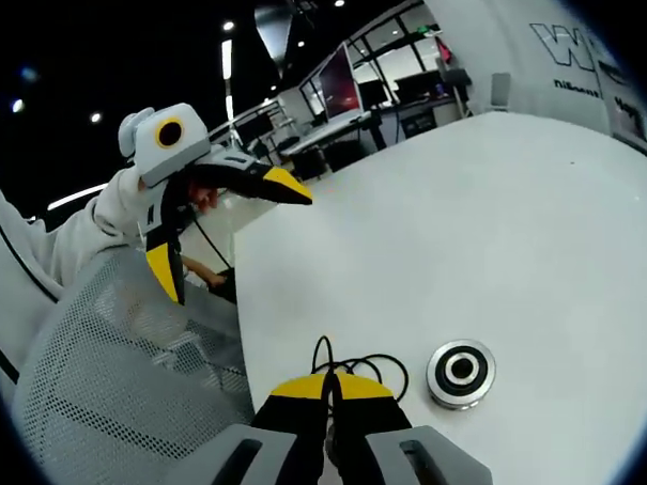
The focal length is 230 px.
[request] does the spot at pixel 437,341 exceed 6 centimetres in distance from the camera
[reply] Yes
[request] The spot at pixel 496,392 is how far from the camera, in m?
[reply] Approx. 0.082 metres
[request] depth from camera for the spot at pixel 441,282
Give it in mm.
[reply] Approx. 171 millimetres
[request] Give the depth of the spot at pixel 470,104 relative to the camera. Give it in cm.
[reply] Approx. 151.1 centimetres
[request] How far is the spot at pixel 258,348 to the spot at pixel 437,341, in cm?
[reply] Approx. 16.1 centimetres
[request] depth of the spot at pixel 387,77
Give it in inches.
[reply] Approx. 110.9 inches
